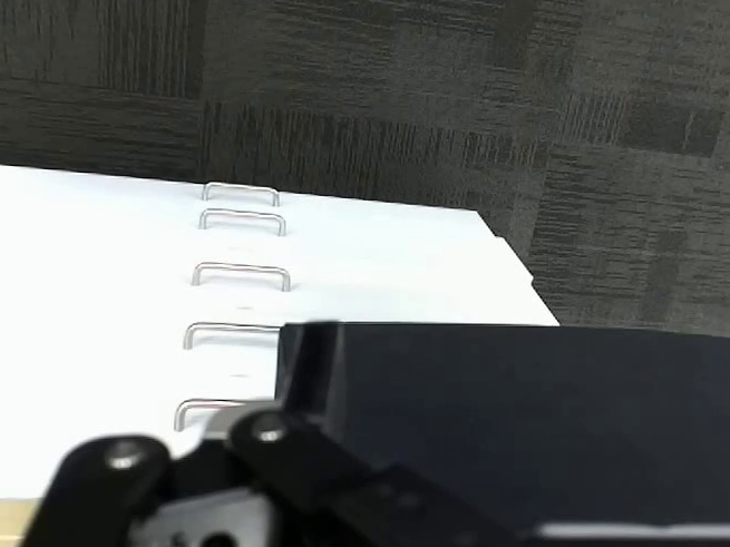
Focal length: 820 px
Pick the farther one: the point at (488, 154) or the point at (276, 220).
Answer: The point at (488, 154).
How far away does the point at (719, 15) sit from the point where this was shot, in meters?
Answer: 1.45 metres.
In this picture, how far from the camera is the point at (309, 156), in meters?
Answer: 1.44 metres.
